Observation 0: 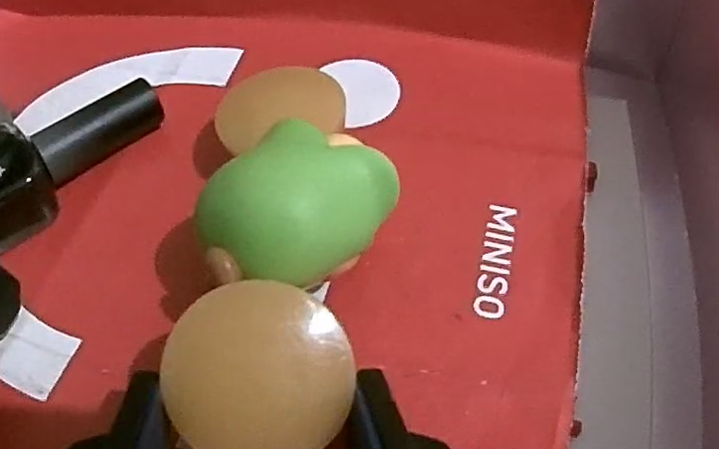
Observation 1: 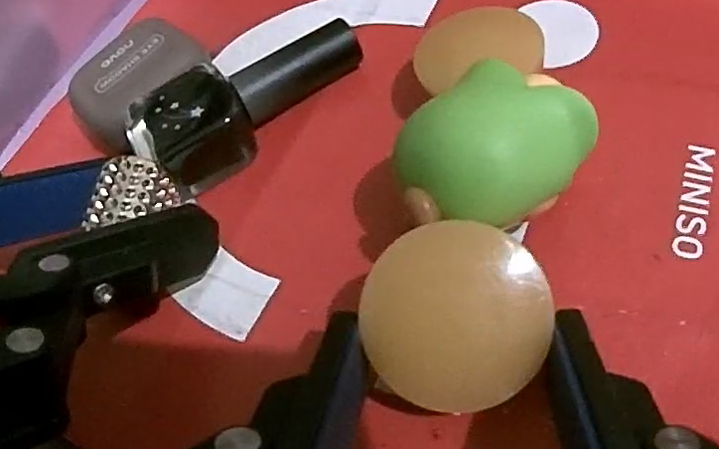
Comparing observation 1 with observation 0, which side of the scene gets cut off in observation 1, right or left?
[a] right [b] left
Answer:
[a] right
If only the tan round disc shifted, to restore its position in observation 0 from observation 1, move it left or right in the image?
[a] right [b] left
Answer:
[b] left
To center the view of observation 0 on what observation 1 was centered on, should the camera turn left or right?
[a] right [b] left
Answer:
[b] left
